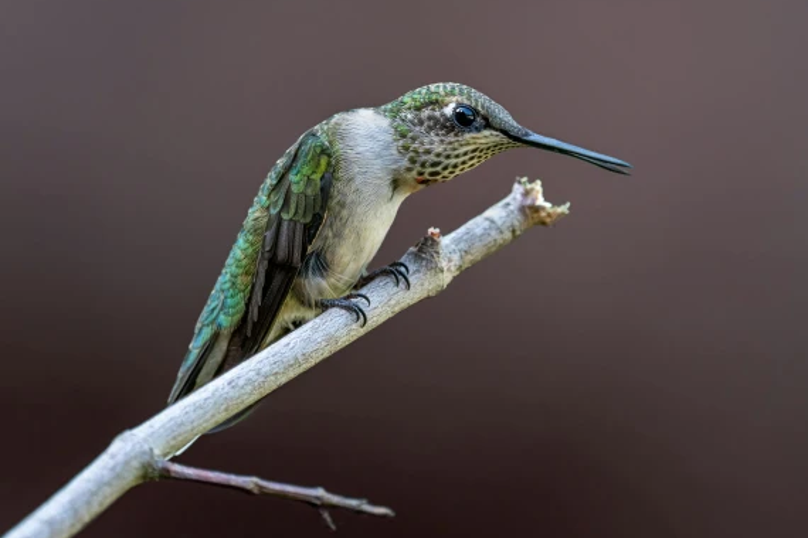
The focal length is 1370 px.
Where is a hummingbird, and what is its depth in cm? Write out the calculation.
Location: (343, 215)
Edge pixels: (169, 398), (492, 101)
Size in the image = √((492 − 169)² + (398 − 101)²) = 439 px
Physical size ≈ 6.8 cm
Distance = focal length × physical size / size in the image = 1370 × 6.8 / 439 = 21.2 cm
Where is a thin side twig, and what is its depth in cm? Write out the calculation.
Location: (271, 489)
Edge pixels: (155, 466), (393, 514)
Size in the image = √((393 − 155)² + (514 − 466)²) = 243 px
Physical size ≈ 2.9 cm
Distance = focal length × physical size / size in the image = 1370 × 2.9 / 243 = 16.3 cm
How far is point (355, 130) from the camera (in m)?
0.21
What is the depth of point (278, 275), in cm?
20.8
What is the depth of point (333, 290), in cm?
21.4
